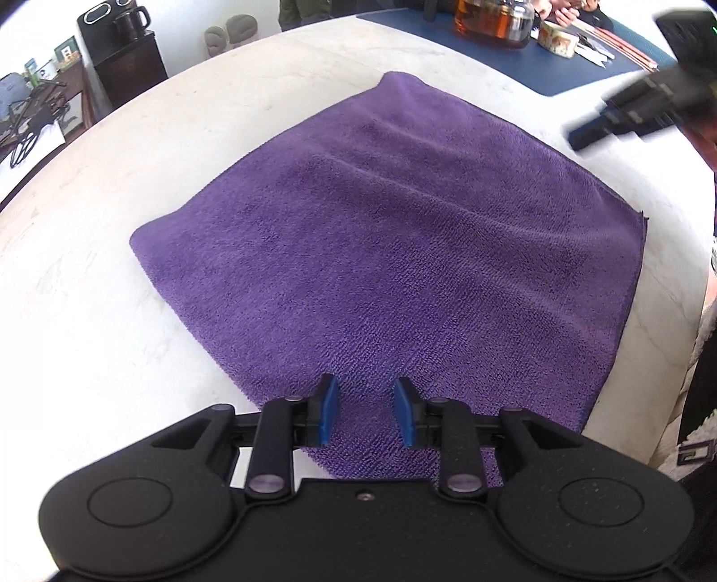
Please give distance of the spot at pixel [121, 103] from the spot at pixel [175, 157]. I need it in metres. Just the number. 1.445
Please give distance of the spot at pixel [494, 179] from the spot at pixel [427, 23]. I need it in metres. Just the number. 0.449
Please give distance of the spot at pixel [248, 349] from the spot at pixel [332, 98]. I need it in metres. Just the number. 0.263
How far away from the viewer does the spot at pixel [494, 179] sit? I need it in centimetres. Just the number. 22.9
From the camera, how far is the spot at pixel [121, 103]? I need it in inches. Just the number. 39.4
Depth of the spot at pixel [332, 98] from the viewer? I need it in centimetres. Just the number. 28.7
